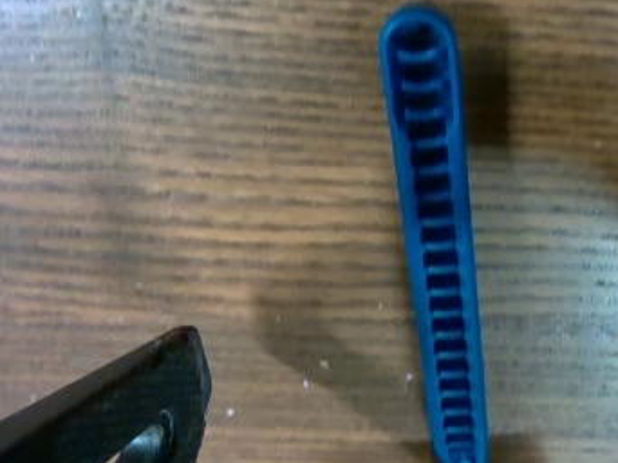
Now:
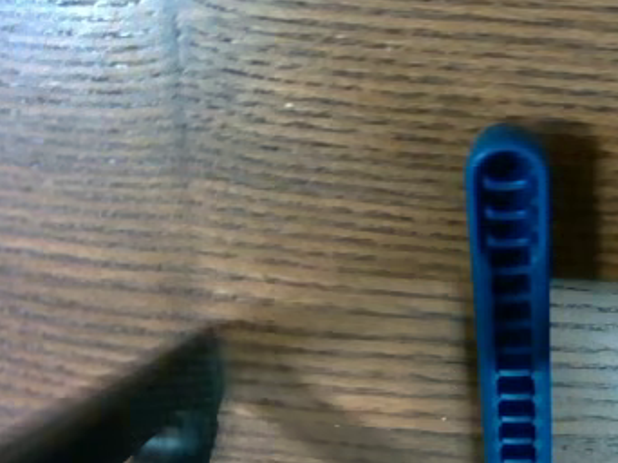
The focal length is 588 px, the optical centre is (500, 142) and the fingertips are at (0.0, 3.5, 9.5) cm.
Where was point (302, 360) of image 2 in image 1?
[240, 254]
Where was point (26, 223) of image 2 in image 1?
out of view
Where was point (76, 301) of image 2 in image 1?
[7, 205]
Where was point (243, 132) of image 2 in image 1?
[164, 23]
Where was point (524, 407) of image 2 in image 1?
[451, 277]
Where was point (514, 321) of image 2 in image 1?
[435, 193]
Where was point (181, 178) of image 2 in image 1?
[105, 72]
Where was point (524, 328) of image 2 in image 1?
[445, 199]
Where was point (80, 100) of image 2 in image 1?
out of view
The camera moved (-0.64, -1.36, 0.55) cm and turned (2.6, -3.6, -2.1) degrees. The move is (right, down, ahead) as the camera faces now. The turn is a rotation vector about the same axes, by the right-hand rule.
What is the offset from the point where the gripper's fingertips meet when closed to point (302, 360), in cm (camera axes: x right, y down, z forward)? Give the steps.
Same point in image 1: (240, 254)
Lens distortion: small
Corrected for the turn = (240, 254) rotated by (-2.6, 3.6, 2.1) degrees = (277, 270)
Disparity in y = 270 - 360 = -90 px
Pixels from centre = 270 - 142 = 128 px
Depth = (focal length * move down - pixels from centre * move ahead) / disparity = (588 * (-1.36) - 128 * 0.55) / (-90) = (-799.68 - 70.4) / (-90) = -870.08 / (-90) = 9.7 cm
Right of the camera = (x - centre x) * depth / focal length = (302 - 500) * 9.7 / 588 = -3.3 cm
Down from the camera = (y - centre y) * depth / focal length = (360 - 142) * 9.7 / 588 = 3.6 cm
Offset = (right, down, depth) - fingertips = (-3.3, 3.6, 9.7) - (0.0, 3.5, 9.5) = (-3.3, 0.1, 0.2) cm
Would the fingertips close on that exact spot? maybe
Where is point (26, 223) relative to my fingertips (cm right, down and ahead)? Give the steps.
Same point in image 1: out of view, so can't triangulate
Depth ~ 8.8 cm
Right of the camera = (x - centre x) * depth / focal length = (26 - 500) * 8.8 / 588 = -7.1 cm
Down from the camera = (y - centre y) * depth / focal length = (223 - 142) * 8.8 / 588 = 1.2 cm
Offset = (right, down, depth) - fingertips = (-7.1, 1.2, 8.8) - (0.0, 3.5, 9.5) = (-7.1, -2.3, -0.7) cm
Would the fingertips close on that exact spot? no
